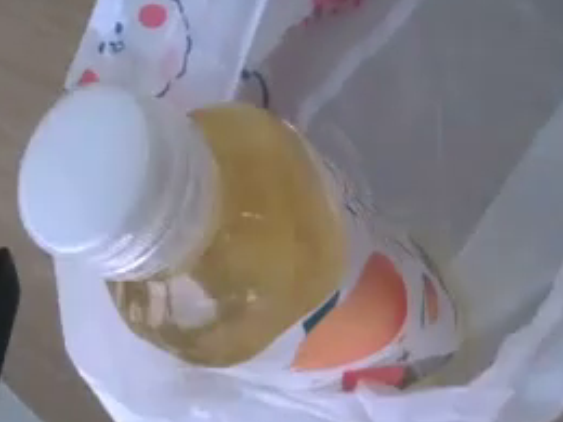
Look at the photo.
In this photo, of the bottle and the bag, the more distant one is the bag.
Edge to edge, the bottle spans 6.3 centimetres.
